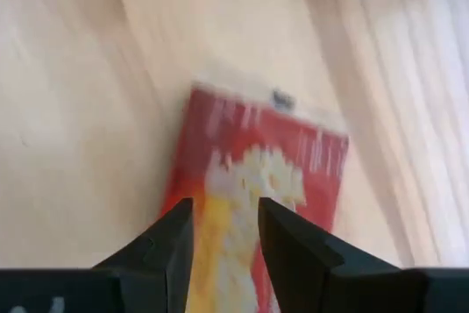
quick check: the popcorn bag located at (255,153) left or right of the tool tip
right
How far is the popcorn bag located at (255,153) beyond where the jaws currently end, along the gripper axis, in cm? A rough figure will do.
4
